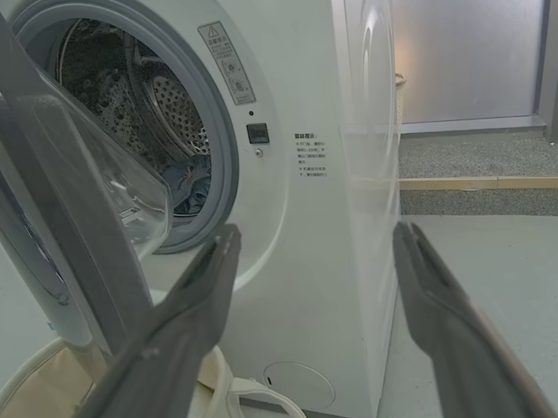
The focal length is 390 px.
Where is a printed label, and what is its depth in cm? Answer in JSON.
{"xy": [214, 34], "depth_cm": 39.0}
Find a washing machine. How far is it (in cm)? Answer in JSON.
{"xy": [196, 4], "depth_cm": 38.0}
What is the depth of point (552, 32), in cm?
109.1
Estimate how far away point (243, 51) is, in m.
0.384
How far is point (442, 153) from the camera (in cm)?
120.3
